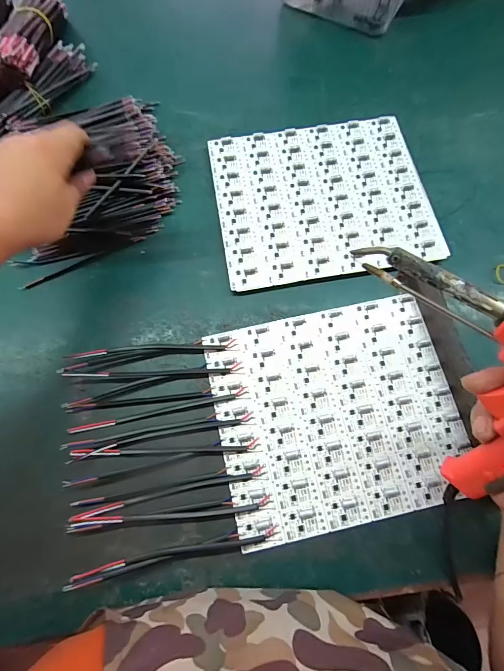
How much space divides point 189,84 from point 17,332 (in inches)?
15.45

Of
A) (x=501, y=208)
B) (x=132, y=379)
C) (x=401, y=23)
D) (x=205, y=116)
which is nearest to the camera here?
(x=132, y=379)

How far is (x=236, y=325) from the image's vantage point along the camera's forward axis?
1.206 ft

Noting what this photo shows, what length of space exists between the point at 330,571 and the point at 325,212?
1.187 feet

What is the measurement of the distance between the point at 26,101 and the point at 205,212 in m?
0.273

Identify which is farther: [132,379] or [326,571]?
[132,379]

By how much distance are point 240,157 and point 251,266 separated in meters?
0.150

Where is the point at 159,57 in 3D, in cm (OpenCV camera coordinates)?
(-13.1, -39.5, 48.9)

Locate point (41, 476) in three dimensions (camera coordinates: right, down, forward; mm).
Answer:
(-193, 130, 317)

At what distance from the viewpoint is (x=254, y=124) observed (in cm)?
44.7

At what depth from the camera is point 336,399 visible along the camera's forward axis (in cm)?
34.1

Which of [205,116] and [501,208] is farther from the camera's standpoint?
[205,116]

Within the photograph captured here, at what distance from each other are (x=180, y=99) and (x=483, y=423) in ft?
1.683

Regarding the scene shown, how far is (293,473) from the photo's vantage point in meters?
0.322

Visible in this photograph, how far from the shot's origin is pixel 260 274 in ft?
1.228

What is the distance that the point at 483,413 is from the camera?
0.251 m

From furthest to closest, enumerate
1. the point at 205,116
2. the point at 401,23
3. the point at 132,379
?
the point at 401,23
the point at 205,116
the point at 132,379

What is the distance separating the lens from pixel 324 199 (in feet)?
1.326

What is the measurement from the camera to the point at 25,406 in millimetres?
336

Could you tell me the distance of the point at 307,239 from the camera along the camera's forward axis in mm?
387

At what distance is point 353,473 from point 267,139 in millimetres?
397

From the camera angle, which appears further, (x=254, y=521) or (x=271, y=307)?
(x=271, y=307)

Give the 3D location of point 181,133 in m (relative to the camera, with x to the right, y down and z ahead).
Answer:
(-0.091, -0.261, 0.445)
